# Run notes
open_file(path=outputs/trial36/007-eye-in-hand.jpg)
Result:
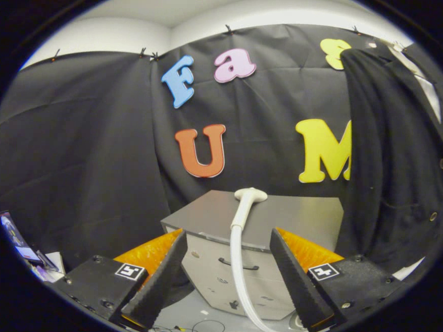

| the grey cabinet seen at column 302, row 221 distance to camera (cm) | 35.4 |
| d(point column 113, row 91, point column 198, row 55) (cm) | 51.3 |
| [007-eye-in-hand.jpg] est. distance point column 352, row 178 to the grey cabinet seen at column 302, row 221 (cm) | 17.8 |
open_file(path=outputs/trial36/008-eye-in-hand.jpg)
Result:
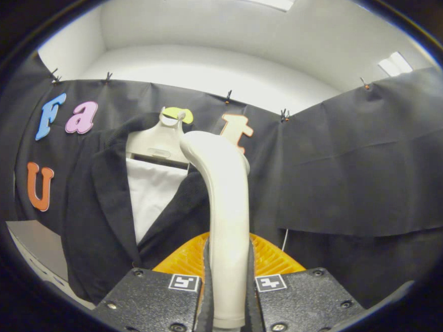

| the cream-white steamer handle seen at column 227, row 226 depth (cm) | 11.1 |
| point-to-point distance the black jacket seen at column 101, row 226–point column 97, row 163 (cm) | 12.2 |
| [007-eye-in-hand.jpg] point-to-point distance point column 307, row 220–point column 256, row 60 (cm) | 77.3 |
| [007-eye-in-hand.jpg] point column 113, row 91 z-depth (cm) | 63.4 |
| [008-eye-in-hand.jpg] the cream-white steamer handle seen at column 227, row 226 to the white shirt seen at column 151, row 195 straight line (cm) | 18.6 |
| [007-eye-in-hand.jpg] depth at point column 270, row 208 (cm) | 46.8 |
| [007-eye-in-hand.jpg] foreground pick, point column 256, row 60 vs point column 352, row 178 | point column 352, row 178 |
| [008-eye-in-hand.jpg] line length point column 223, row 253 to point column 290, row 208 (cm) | 70.4 |
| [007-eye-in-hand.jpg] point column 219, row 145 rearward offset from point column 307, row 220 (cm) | 41.4 |
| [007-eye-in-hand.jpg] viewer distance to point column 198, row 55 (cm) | 68.0 |
